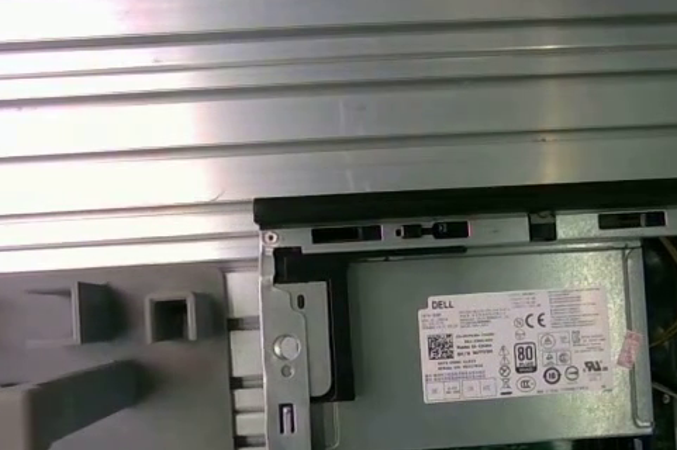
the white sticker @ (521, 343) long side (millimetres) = 76
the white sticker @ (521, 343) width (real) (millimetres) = 41
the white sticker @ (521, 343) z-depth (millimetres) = 224
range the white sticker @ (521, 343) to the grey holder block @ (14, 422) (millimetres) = 212
